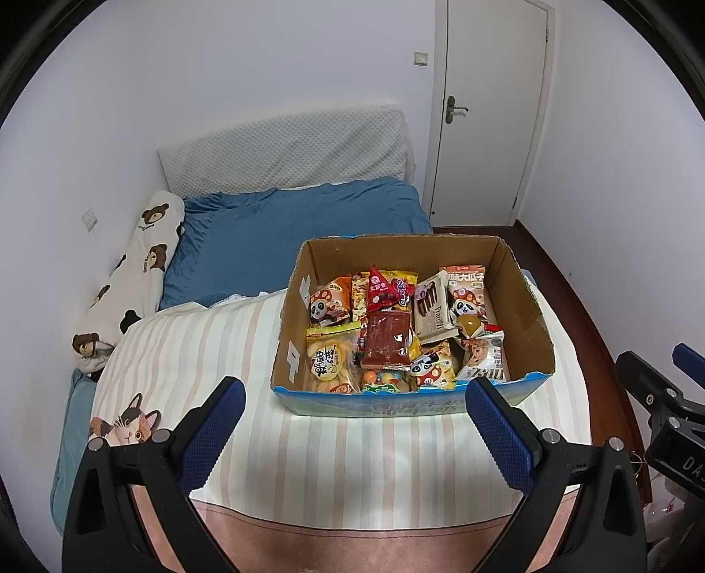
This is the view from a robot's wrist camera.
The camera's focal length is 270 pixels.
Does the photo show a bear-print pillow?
Yep.

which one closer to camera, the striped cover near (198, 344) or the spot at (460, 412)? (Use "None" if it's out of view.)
The spot at (460, 412).

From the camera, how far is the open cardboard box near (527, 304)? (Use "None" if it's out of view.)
33.6 cm.

